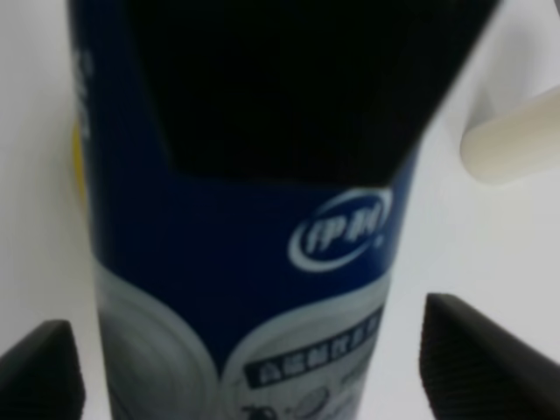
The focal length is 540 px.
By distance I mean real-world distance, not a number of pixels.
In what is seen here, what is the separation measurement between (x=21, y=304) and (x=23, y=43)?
140 millimetres

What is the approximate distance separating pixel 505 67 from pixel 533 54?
0.110ft

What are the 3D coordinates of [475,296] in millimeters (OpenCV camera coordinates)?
(137, 54, 389)

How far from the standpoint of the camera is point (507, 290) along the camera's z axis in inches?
15.71

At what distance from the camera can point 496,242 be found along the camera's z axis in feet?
1.323

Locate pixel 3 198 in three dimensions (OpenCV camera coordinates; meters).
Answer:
(-0.146, -0.012, 0.280)

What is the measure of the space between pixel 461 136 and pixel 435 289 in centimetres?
11.8

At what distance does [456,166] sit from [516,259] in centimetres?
8.3

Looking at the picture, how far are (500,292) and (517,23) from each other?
0.221 m

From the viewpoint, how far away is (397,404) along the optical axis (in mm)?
353

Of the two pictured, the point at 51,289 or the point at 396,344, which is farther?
the point at 396,344

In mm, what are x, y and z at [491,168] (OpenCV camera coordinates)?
(138, -35, 362)

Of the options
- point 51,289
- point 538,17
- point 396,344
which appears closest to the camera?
point 51,289

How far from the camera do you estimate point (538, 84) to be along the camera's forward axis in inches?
17.25

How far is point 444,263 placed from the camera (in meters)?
0.385

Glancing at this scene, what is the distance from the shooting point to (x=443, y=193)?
395 millimetres

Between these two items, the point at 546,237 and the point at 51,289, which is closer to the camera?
the point at 51,289

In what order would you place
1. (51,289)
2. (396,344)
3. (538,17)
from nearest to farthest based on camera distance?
(51,289) < (396,344) < (538,17)

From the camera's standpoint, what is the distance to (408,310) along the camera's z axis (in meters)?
0.369

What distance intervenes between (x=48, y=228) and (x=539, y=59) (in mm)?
393

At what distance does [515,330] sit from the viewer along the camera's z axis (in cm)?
39.4

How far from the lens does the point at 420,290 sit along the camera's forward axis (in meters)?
0.375
